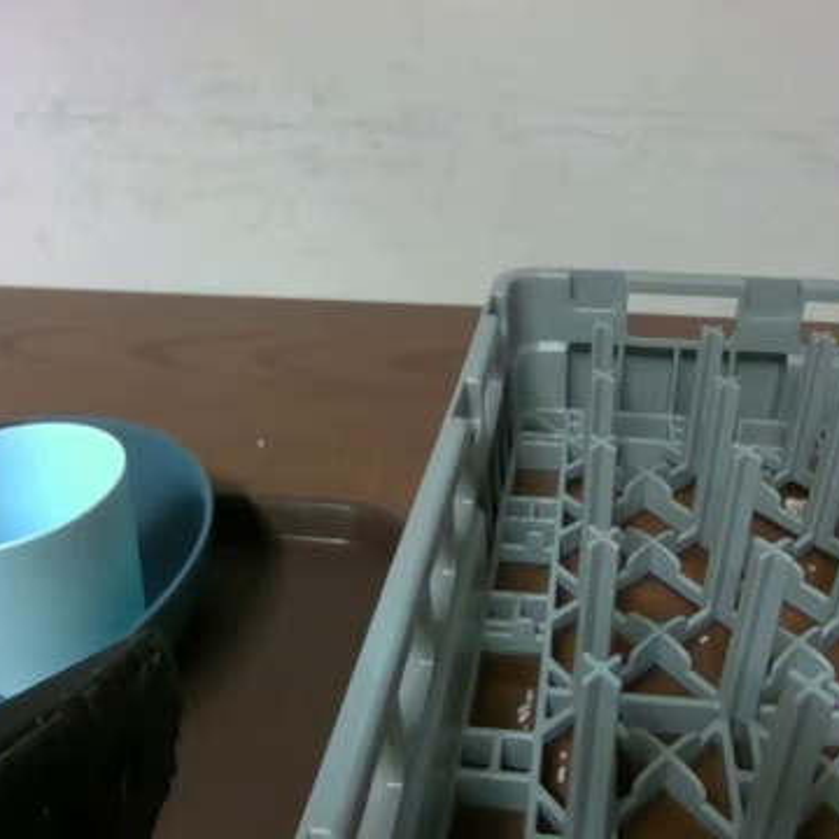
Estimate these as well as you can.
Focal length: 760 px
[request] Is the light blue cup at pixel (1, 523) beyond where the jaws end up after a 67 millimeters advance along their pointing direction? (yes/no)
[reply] Yes
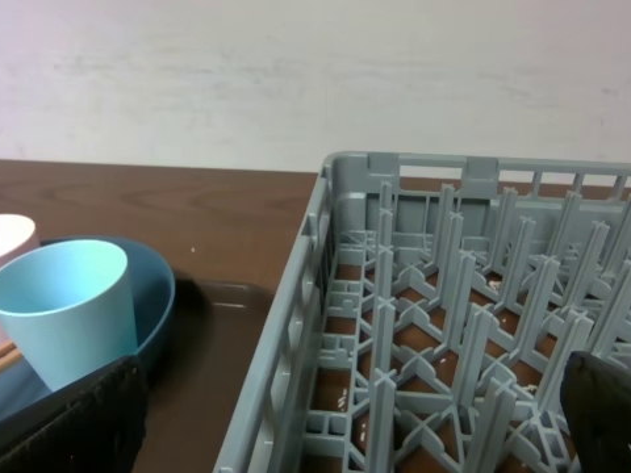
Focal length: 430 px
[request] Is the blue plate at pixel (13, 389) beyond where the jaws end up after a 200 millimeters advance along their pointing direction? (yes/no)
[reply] No
